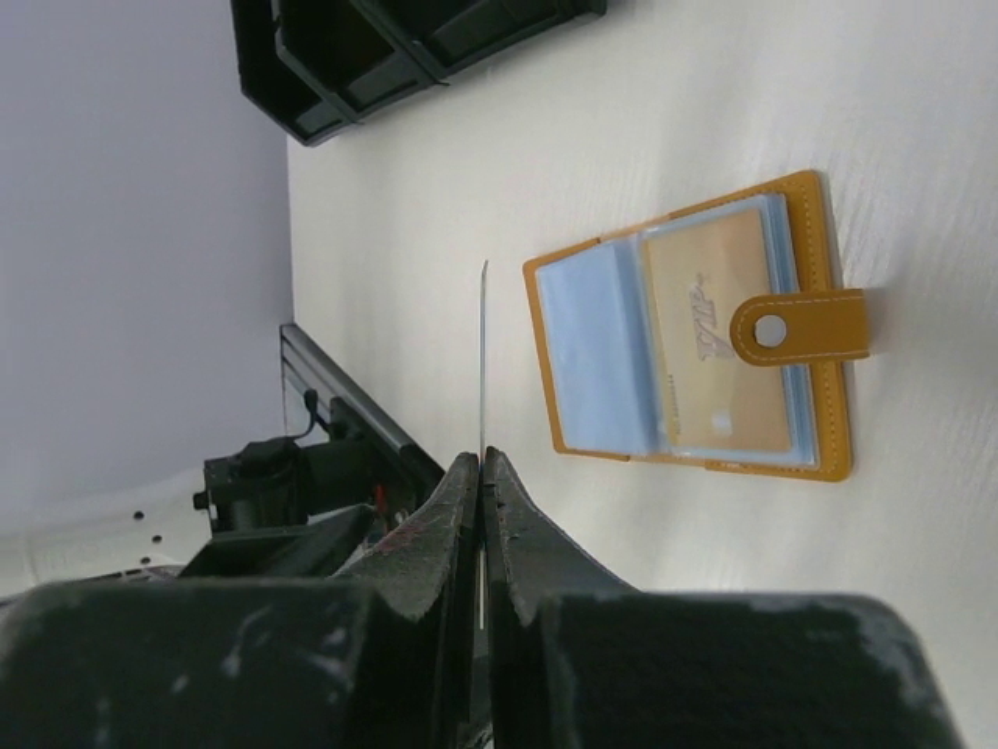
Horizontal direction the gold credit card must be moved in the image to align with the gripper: left.
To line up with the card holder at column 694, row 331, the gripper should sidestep right.
